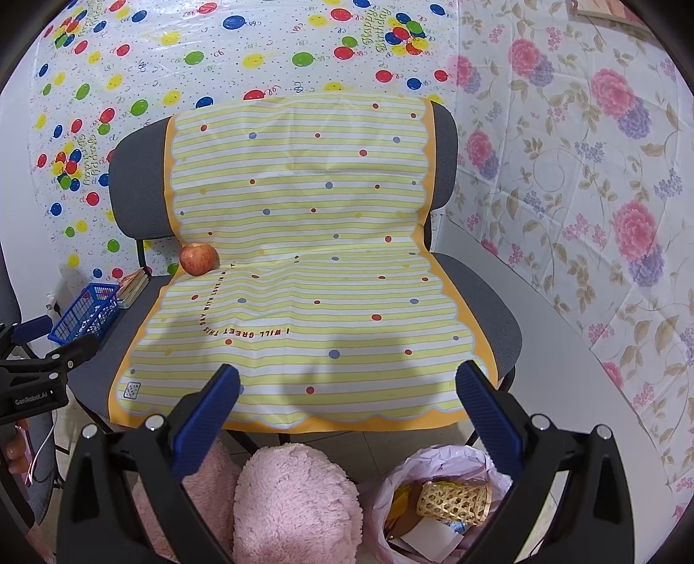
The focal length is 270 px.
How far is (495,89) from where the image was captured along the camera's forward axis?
1.558 feet

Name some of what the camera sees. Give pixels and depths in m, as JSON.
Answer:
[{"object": "trash bag", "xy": [383, 508], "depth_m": 0.327}]

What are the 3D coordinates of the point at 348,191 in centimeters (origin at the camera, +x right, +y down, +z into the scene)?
(0.4, -20.8, 52.1)

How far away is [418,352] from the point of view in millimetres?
354

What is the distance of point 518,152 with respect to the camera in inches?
19.62

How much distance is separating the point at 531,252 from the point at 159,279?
897mm

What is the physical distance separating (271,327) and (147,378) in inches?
8.31

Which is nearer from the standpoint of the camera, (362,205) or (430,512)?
(430,512)

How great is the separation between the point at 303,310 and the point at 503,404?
359mm

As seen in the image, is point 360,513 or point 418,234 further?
point 418,234

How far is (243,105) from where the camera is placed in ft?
1.347

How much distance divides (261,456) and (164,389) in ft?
0.534

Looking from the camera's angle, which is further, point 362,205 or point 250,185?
point 362,205

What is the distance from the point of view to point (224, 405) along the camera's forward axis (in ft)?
0.297

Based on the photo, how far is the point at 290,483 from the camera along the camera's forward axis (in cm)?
22.8

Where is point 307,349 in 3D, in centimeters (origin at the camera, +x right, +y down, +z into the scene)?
(-5.2, 7.6, 35.2)

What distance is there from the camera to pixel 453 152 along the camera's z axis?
0.499 meters

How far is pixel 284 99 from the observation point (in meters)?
0.432
